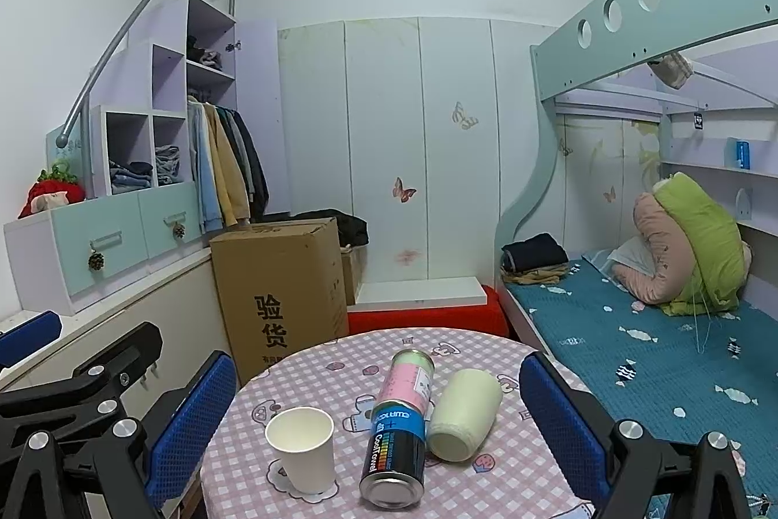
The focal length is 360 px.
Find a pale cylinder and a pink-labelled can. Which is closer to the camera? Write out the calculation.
Pale cylinder: at (469, 402), depth ≈ 37.8 cm
Pink-labelled can: at (408, 381), depth ≈ 44.1 cm
Depths: 37.8 < 44.1
Answer: pale cylinder
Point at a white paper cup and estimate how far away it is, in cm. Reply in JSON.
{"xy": [299, 433], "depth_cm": 35.9}
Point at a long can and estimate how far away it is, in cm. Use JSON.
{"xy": [392, 467], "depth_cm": 29.8}
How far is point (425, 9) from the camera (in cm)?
158.4
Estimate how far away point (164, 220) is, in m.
1.129
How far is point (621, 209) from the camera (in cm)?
174.2
